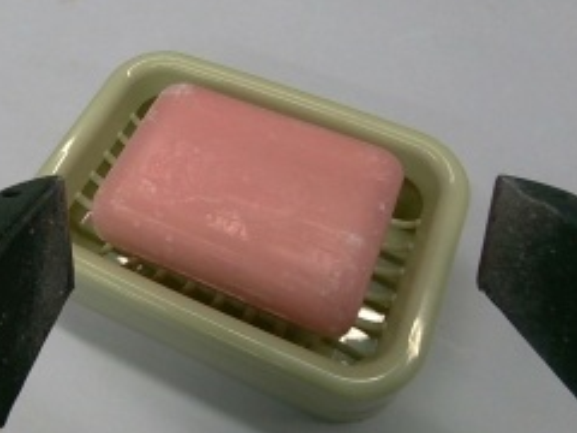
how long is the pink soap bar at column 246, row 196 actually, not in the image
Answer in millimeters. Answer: I'd put the pink soap bar at column 246, row 196 at 74 millimeters.
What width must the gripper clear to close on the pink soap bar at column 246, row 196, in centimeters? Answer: Maybe 5.3 centimeters.
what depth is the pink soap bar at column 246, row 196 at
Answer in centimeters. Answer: The pink soap bar at column 246, row 196 sits about 14.0 centimeters away.
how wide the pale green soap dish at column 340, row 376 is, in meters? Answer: 0.121 meters or so.
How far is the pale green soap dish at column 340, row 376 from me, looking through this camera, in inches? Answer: The pale green soap dish at column 340, row 376 sits about 5.1 inches away.
